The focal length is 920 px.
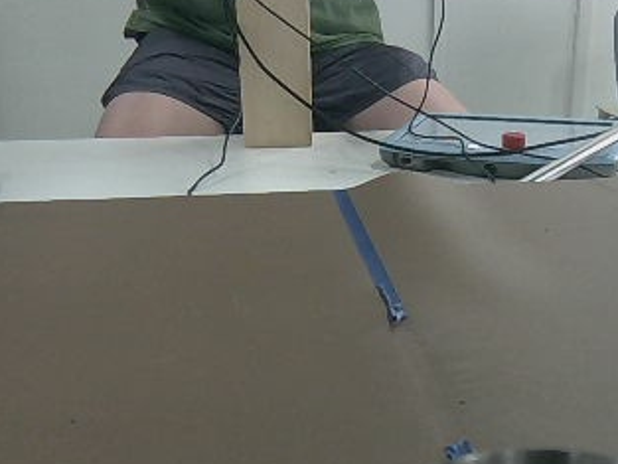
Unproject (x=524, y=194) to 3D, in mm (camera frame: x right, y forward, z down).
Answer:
(156, 656, -28)

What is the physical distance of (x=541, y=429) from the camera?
34.5 cm

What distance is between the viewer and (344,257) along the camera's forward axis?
53.8cm

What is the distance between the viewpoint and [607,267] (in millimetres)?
511

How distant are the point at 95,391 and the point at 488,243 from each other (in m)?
0.267

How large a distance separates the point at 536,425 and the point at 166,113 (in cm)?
114.4

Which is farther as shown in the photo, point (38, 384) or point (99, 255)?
point (99, 255)

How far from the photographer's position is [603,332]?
42.6cm

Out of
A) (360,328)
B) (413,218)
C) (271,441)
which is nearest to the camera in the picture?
(271,441)

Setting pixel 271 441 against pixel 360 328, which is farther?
pixel 360 328

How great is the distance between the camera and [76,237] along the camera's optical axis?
1.926 ft

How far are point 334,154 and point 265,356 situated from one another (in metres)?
0.844

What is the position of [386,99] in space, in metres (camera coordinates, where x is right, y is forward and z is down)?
(0.128, 1.534, -0.219)

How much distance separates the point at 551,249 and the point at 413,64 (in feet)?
3.600

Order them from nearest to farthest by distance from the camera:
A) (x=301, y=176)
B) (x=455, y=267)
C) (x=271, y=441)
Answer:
(x=271, y=441) → (x=455, y=267) → (x=301, y=176)

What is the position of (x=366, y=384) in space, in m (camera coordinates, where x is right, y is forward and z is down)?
(0.024, 0.387, 0.065)

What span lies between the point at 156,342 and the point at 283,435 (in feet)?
0.354

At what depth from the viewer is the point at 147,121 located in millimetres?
1416

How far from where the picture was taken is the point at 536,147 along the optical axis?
1.101 m

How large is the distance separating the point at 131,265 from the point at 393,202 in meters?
0.197

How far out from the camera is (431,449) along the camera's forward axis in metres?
0.335

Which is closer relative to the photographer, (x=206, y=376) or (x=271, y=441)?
(x=271, y=441)

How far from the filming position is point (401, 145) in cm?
116.3
